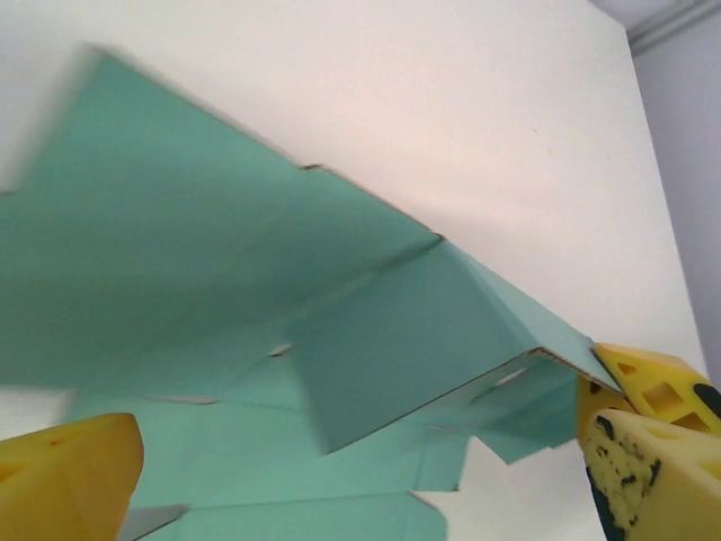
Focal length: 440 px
lens-to-spot at column 24, row 27 distance:
19.0 cm
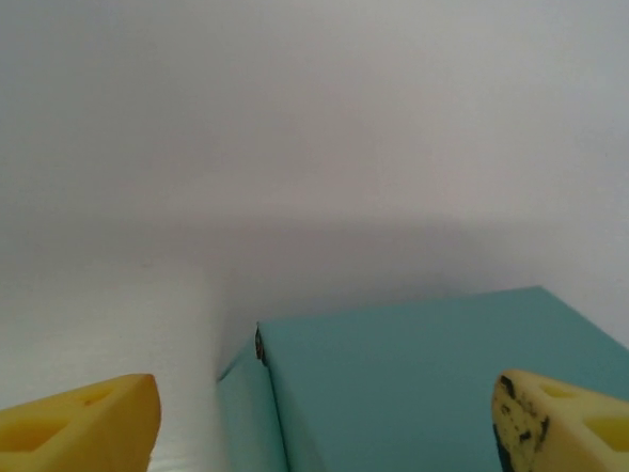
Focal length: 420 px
lens-to-spot at column 210, row 278 distance:
14.8 cm
